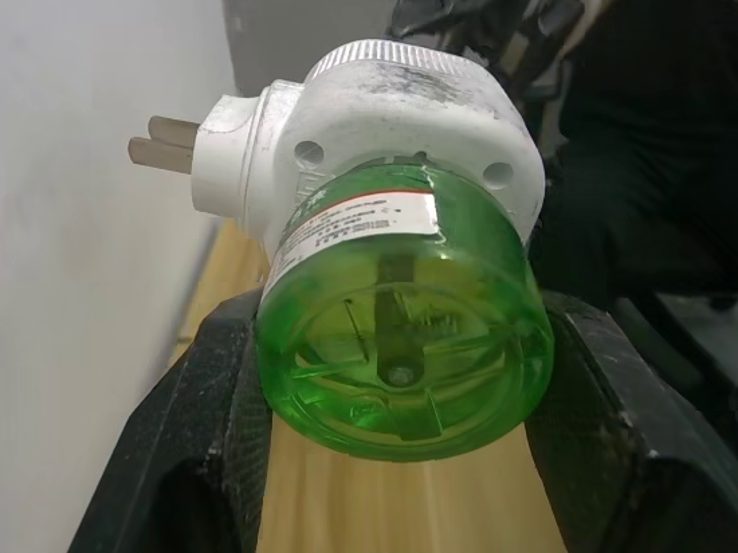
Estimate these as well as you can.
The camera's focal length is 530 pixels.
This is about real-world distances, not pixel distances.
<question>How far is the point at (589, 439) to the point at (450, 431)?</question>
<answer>2.1 cm</answer>
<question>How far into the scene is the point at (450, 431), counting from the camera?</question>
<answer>8.1 cm</answer>
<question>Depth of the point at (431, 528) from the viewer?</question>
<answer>31.2 cm</answer>
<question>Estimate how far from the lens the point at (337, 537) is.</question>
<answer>31.0 cm</answer>
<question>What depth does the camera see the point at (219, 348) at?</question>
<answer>7.2 cm</answer>
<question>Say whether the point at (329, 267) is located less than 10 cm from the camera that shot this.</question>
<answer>yes</answer>
